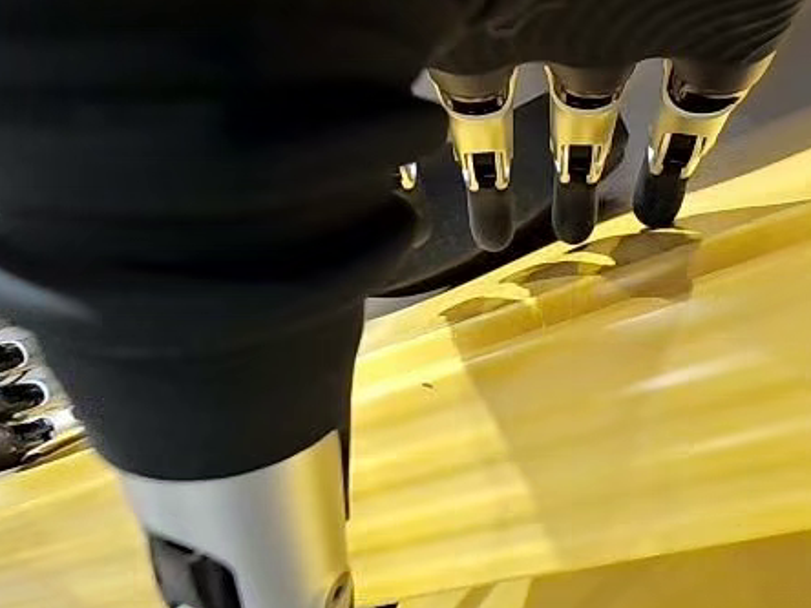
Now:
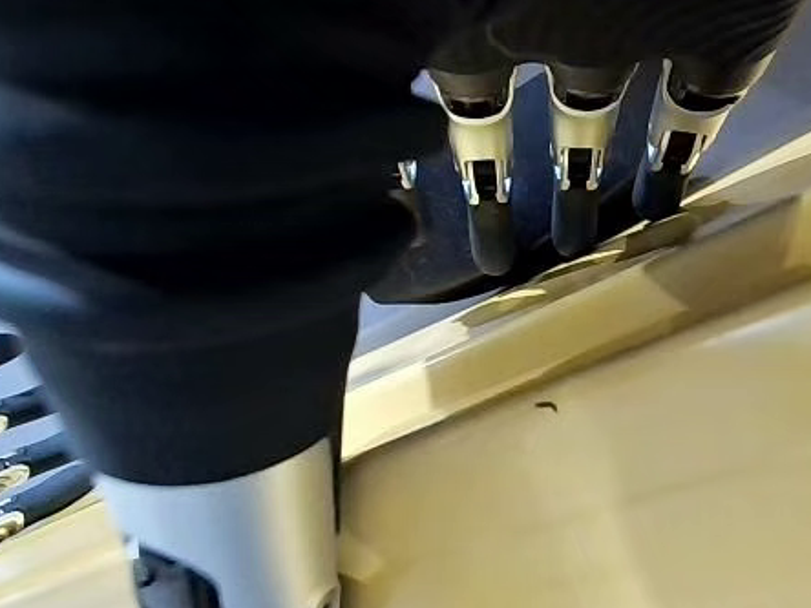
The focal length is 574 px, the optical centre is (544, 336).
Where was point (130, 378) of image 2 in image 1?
on the gripper
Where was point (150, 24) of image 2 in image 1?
on the gripper
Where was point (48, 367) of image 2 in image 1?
on the gripper
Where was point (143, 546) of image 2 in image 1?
on the gripper
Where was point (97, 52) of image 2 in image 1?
on the gripper
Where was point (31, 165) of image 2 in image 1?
on the gripper
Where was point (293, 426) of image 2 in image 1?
on the gripper
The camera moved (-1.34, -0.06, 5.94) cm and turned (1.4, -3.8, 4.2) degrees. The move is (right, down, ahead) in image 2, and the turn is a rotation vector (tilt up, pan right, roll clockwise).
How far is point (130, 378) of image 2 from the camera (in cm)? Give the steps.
Match in image 1: it moves with the camera, so can't triangulate
Estimated depth ~ 6.2 cm
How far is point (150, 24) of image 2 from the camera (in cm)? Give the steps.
Match in image 1: it moves with the camera, so can't triangulate
Estimated depth ~ 4.1 cm
